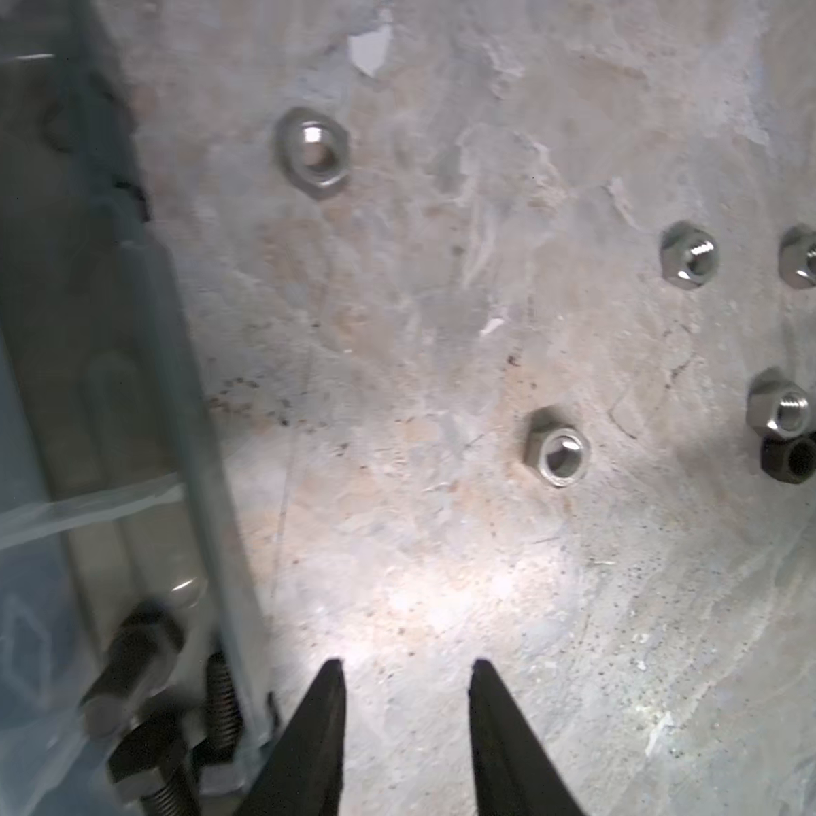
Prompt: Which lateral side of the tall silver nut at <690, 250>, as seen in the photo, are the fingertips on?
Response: Left.

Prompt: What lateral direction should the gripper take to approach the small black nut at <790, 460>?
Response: Right.

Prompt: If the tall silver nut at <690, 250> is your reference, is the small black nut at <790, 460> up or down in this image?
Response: Down.

